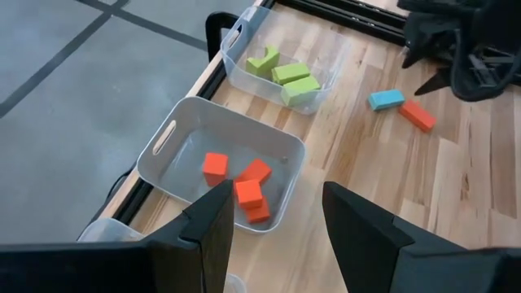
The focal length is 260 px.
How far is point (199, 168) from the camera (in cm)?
41.1
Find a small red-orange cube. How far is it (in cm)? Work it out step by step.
Pixel: (216, 159)
Opposite edges: (203, 169), (226, 169)
Size in pixels = 226 - 203 = 23 px
Actual size ≈ 3.1 cm
Depth = focal length * actual size / size in pixels = 260 * 3.1 / 23 = 35.0 cm
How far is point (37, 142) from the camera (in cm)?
133.8
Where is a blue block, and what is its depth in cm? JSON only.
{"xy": [387, 98], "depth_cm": 48.4}
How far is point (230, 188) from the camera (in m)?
0.099
